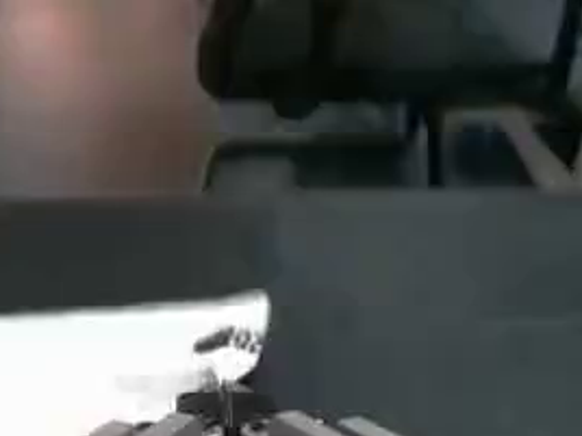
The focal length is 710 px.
> how far apart the spot at pixel (x=29, y=393) and the spot at pixel (x=357, y=385)
Give it in inches. A rough figure will do.
5 inches
> How far does the camera sit from the spot at pixel (x=357, y=385)? Give it in inches. A rough figure will do.
11 inches
> depth from camera for the spot at pixel (x=53, y=356)
Give it in inches. A rough figure will do.
12 inches
> camera to the spot at pixel (x=29, y=393) distance pls
Give it in inches. A rough figure will do.
11 inches
> What's the z-distance of the spot at pixel (x=431, y=72) from the camera? Give it in inches. A rough figure will do.
55 inches
> Give me the range from the camera to the spot at pixel (x=378, y=289). Give it in inches. A rough figure will do.
13 inches
> Distance of the spot at pixel (x=255, y=326) from the lens? Give it in inches. A rough figure will do.
12 inches
